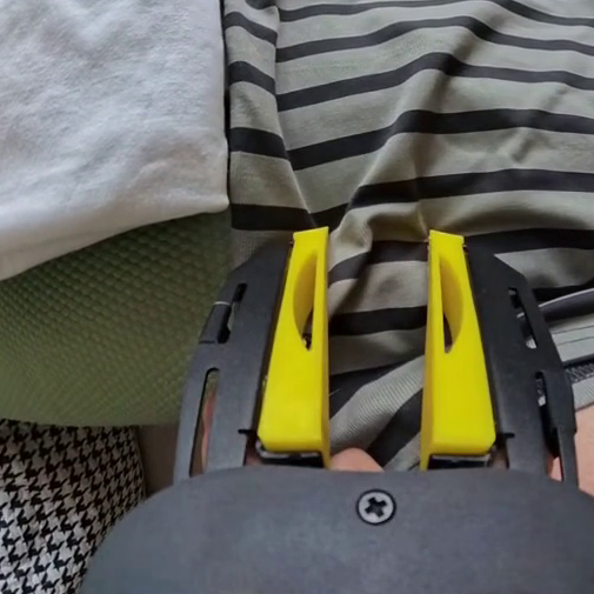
Q: Who's closer to the camera, the spot at column 556, row 27 or the spot at column 442, row 527?
A: The spot at column 442, row 527, it seems.
Q: Who's closer to the camera, the spot at column 128, row 26 or the spot at column 295, row 479?
A: The spot at column 295, row 479, it seems.
Q: does the spot at column 341, row 539 sit further than 9 cm away from the lens
Return a boolean.
A: false
Q: Depth estimate for the spot at column 432, row 512, please. Answer in centimetres. A rough figure will do.
A: Maybe 5 cm.
